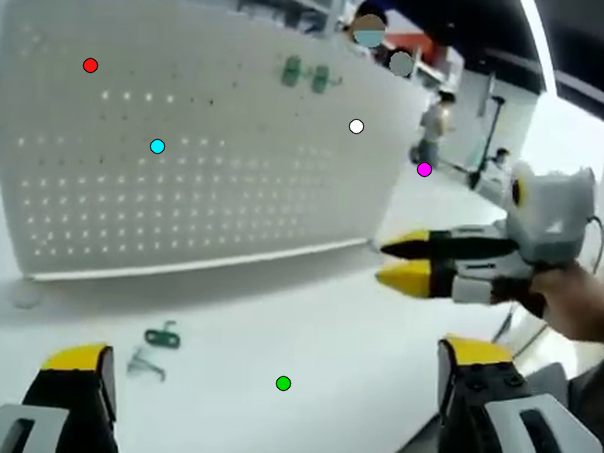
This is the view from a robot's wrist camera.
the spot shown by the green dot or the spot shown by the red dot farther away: The spot shown by the green dot
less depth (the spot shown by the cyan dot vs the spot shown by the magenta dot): The spot shown by the cyan dot
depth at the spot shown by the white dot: 0.48 metres
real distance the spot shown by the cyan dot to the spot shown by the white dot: 0.32 metres
